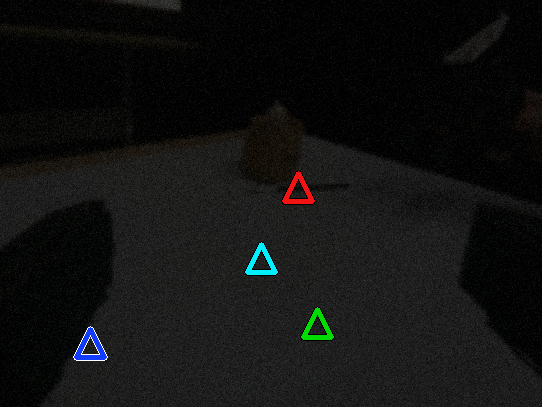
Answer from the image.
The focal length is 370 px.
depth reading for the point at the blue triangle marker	8 in
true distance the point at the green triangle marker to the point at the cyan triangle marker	3 in
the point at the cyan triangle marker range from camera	13 in
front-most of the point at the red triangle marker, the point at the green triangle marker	the point at the green triangle marker
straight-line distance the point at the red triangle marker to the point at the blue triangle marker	13 in
